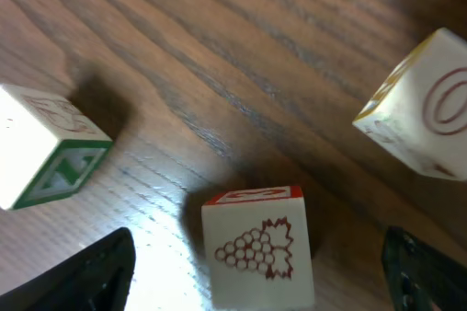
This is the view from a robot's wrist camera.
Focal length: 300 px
the block at (36, 146) horizontal side vs hand ... Left.
fingertip move to the white cube at (449, 107) ... Right 52 mm, then up 48 mm, then forward 3 mm.
the block at (36, 146) forward distance from tips along the gripper's axis ... 12 mm.
